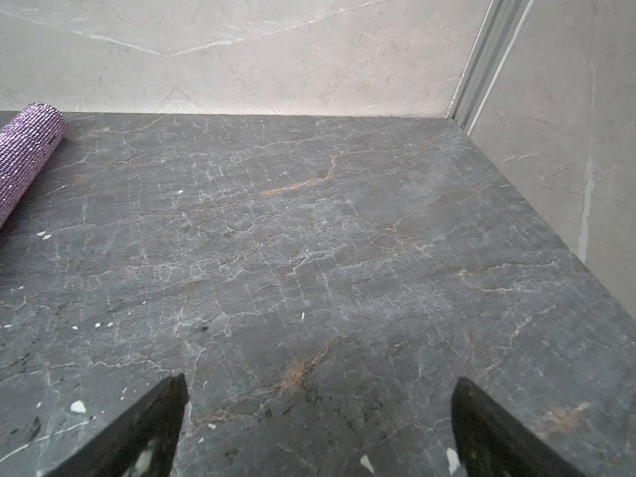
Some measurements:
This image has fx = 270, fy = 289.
Would moving the gripper 20 cm in its pointing direction leave it still before the glittery tube @ (4, 175)? Answer: no
Which horizontal and vertical shift centers the end effector on the glittery tube @ (4, 175) in centimeters? Answer: left 25.5 cm, up 2.7 cm
